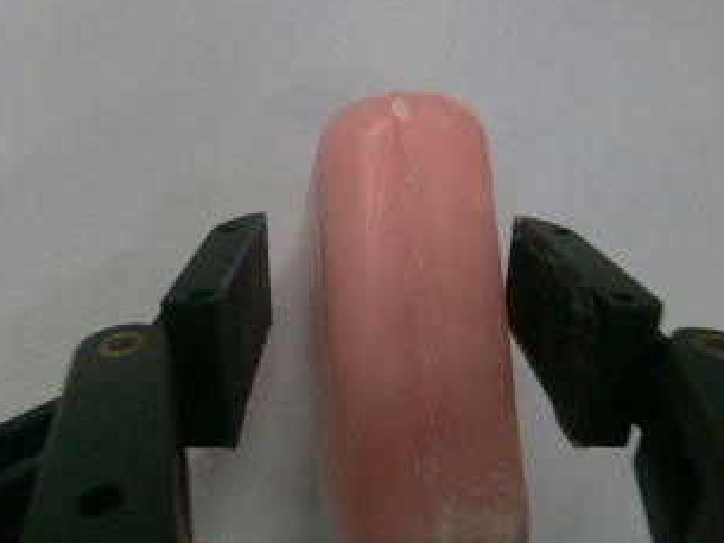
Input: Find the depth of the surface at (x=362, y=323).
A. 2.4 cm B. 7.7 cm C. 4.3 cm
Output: B. 7.7 cm
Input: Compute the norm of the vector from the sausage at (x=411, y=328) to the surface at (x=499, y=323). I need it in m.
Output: 0.012 m
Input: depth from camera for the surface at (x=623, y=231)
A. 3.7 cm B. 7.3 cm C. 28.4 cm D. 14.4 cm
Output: D. 14.4 cm
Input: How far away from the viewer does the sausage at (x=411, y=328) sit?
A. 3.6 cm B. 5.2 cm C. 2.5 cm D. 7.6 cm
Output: D. 7.6 cm
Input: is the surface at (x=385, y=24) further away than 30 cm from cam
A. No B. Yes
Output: A. No
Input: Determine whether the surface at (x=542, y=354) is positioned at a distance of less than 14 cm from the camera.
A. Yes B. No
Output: A. Yes
